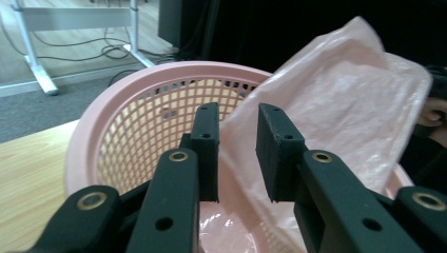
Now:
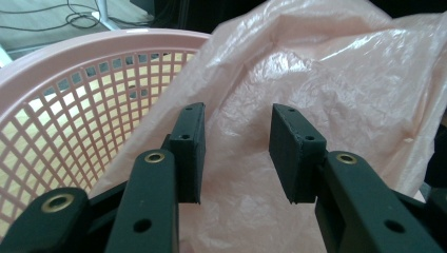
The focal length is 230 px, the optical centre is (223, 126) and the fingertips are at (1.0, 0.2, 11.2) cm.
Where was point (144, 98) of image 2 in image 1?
[174, 118]
